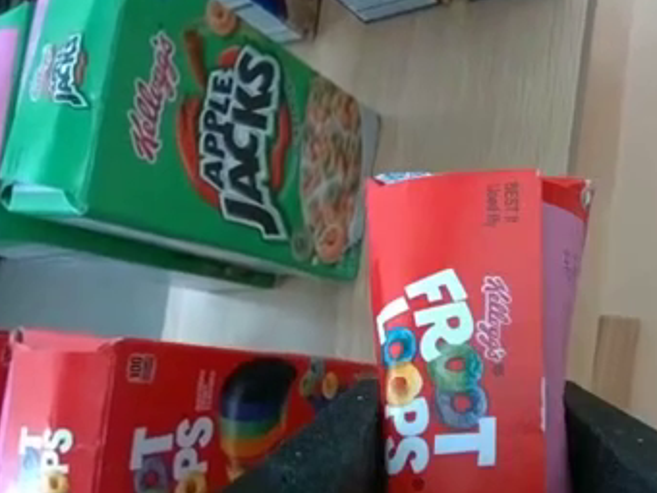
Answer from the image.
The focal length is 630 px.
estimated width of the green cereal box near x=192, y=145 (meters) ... 0.07
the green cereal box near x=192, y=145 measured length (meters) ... 0.13
